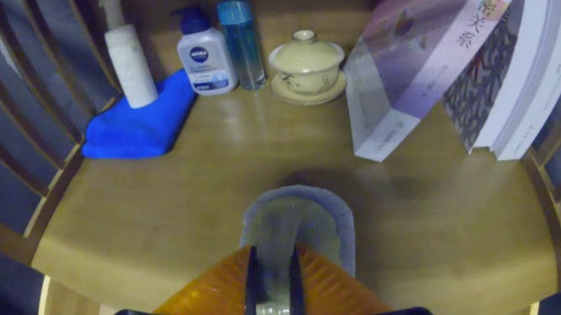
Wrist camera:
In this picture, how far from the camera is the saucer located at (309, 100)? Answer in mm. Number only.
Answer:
293
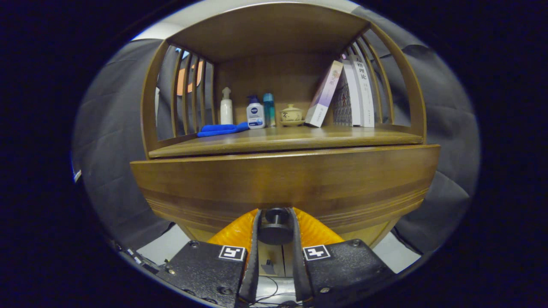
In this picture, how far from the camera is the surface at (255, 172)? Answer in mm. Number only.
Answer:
140
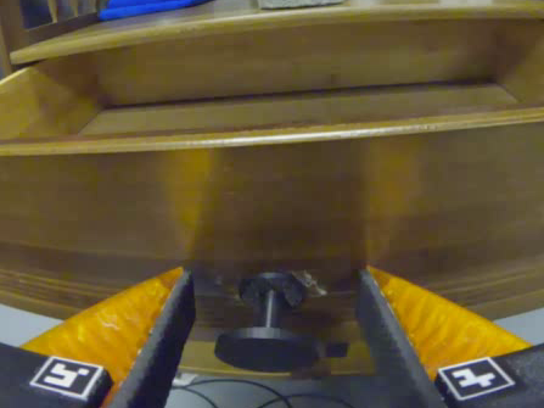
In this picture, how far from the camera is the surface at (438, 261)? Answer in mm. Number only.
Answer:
144
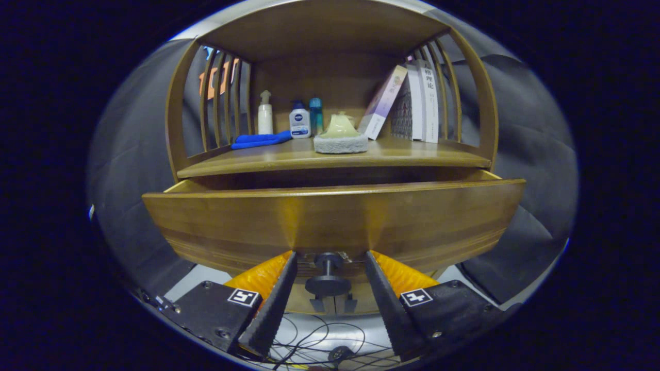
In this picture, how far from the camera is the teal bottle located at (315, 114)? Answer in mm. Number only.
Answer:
444
